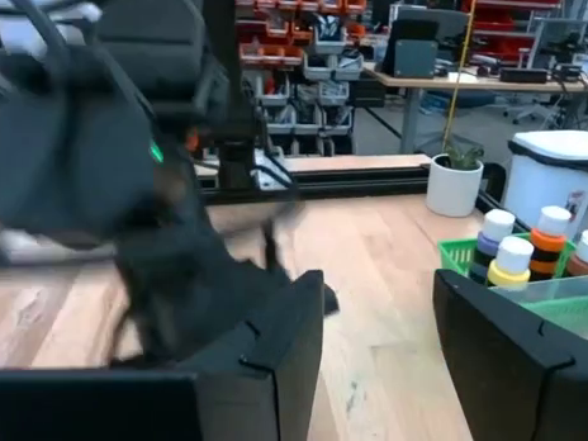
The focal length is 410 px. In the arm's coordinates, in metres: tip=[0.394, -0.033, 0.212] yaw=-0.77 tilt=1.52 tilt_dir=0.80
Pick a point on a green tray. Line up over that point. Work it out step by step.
Green tray: pixel (579, 313)
Where the gripper would land: below the picture
Gap right in the picture ≈ 0.211 m
Gap up in the picture ≈ 0.209 m
Picture right, in the arm's axes = (cos(yaw), sin(yaw)) = (cos(-0.77), sin(-0.77)) = (0.718, -0.696)
Picture up, in the arm's axes = (-sin(yaw), cos(yaw)) = (0.696, 0.718)
Move = gap right × picture right + gap up × picture up = 0.211 × (0.718, -0.696) + 0.209 × (0.696, 0.718) = (0.297, 0.003) m
New position = tip + move = (0.394, -0.033) + (0.297, 0.003) = (0.691, -0.030) m
Distance to move = √(0.297² + 0.003²) = 0.297 m
Lined up before the move (within 0.02 m)? 0.297 ≥ 0.02, so no
